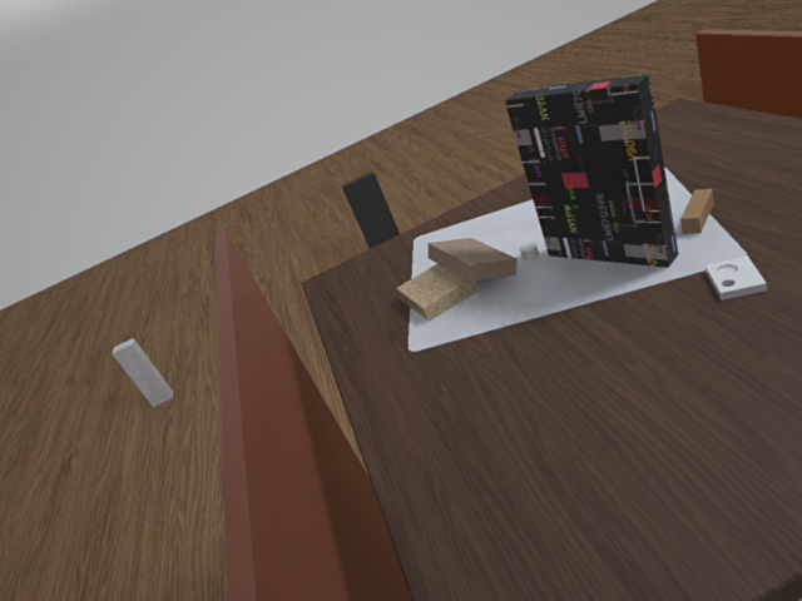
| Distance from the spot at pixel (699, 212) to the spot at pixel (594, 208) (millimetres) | 143 |
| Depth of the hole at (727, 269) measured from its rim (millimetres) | 4 |
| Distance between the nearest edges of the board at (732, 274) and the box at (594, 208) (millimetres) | 45 |
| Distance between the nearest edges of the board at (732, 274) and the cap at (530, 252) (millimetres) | 239 |
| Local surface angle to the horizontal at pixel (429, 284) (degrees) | 0 |
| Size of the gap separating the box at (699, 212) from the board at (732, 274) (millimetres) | 89 |
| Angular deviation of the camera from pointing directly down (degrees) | 61 |
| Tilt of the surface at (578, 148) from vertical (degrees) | 0 |
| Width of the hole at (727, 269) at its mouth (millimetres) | 23 |
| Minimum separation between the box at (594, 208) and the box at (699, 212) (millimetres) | 49 |
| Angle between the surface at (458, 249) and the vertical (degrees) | 67 |
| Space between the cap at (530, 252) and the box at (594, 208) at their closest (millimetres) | 17 |
